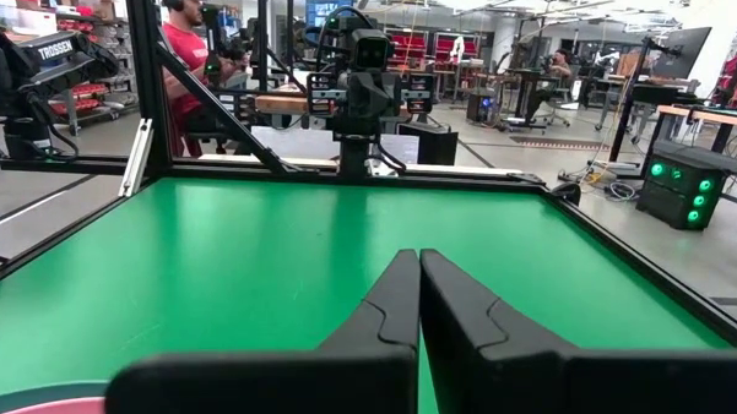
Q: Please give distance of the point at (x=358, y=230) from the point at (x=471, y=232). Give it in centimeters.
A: The distance is about 17.2 cm.
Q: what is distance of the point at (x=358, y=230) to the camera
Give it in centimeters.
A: I'd say 58.1 cm.
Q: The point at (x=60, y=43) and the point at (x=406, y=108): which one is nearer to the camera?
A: The closer one is the point at (x=406, y=108).
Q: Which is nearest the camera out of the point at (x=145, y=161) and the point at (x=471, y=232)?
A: The point at (x=471, y=232) is nearer the lens.
